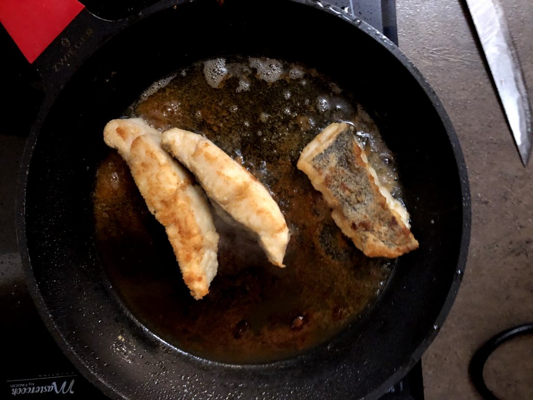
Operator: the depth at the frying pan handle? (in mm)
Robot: 340
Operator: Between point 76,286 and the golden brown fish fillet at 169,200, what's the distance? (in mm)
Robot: 104
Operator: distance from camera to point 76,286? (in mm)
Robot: 390
